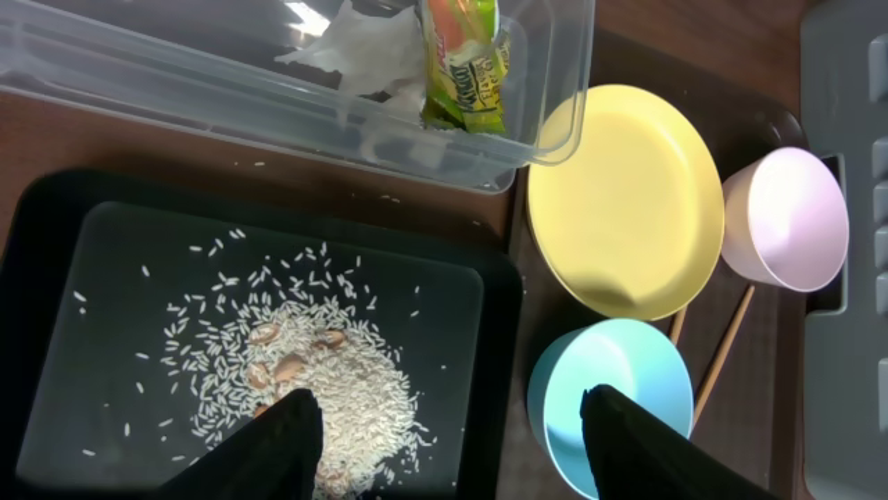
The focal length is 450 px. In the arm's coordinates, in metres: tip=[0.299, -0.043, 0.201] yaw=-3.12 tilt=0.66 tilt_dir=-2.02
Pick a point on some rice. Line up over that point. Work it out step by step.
Rice: at (307, 375)
Where the gripper would land: (338, 338)
Gap right in the picture ≈ -0.018 m
Gap up in the picture ≈ -0.023 m
Picture right, in the arm's axes = (cos(yaw), sin(yaw)) = (cos(-3.12), sin(-3.12)) = (-1.000, -0.022)
Picture up, in the arm's axes = (-sin(yaw), cos(yaw)) = (0.022, -1.000)
Move = gap right × picture right + gap up × picture up = -0.018 × (-1.000, -0.022) + (-0.023) × (0.022, -1.000) = (0.017, 0.023) m
Target = tip + move = (0.299, -0.043) + (0.017, 0.023) = (0.316, -0.020) m
Distance to move = √(0.017² + 0.023²) = 0.029 m
Lined up to begin with (within 0.02 m)? 0.029 ≥ 0.02, so no
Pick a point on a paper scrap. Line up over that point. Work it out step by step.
Paper scrap: at (354, 57)
Where the gripper would land: (338, 338)
Gap right in the picture ≈ 0.000 m
Gap up in the picture ≈ 0.177 m
Picture right, in the arm's axes = (cos(yaw), sin(yaw)) = (cos(-3.12), sin(-3.12)) = (-1.000, -0.022)
Picture up, in the arm's axes = (-sin(yaw), cos(yaw)) = (0.022, -1.000)
Move = gap right × picture right + gap up × picture up = 0.000 × (-1.000, -0.022) + 0.177 × (0.022, -1.000) = (0.004, -0.177) m
Target = tip + move = (0.299, -0.043) + (0.004, -0.177) = (0.303, -0.220) m
Distance to move = √(0.004² + (-0.177)²) = 0.177 m
Lined up to begin with (within 0.02 m)? 0.177 ≥ 0.02, so no
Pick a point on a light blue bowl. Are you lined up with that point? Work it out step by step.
Light blue bowl: at (641, 359)
Where the gripper would land: (338, 338)
Gap right in the picture ≈ 0.216 m
Gap up in the picture ≈ -0.016 m
Picture right, in the arm's axes = (cos(yaw), sin(yaw)) = (cos(-3.12), sin(-3.12)) = (-1.000, -0.022)
Picture up, in the arm's axes = (-sin(yaw), cos(yaw)) = (0.022, -1.000)
Move = gap right × picture right + gap up × picture up = 0.216 × (-1.000, -0.022) + (-0.016) × (0.022, -1.000) = (-0.216, 0.011) m
Target = tip + move = (0.299, -0.043) + (-0.216, 0.011) = (0.083, -0.032) m
Distance to move = √((-0.216)² + 0.011²) = 0.216 m
Lined up (within 0.02 m)? 0.216 ≥ 0.02, so no
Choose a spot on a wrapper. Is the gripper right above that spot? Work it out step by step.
Wrapper: at (465, 57)
Where the gripper would land: (338, 338)
Gap right in the picture ≈ 0.051 m
Gap up in the picture ≈ 0.155 m
Picture right, in the arm's axes = (cos(yaw), sin(yaw)) = (cos(-3.12), sin(-3.12)) = (-1.000, -0.022)
Picture up, in the arm's axes = (-sin(yaw), cos(yaw)) = (0.022, -1.000)
Move = gap right × picture right + gap up × picture up = 0.051 × (-1.000, -0.022) + 0.155 × (0.022, -1.000) = (-0.048, -0.156) m
Target = tip + move = (0.299, -0.043) + (-0.048, -0.156) = (0.251, -0.199) m
Distance to move = √((-0.048)² + (-0.156)²) = 0.163 m
Lined up (within 0.02 m)? 0.163 ≥ 0.02, so no
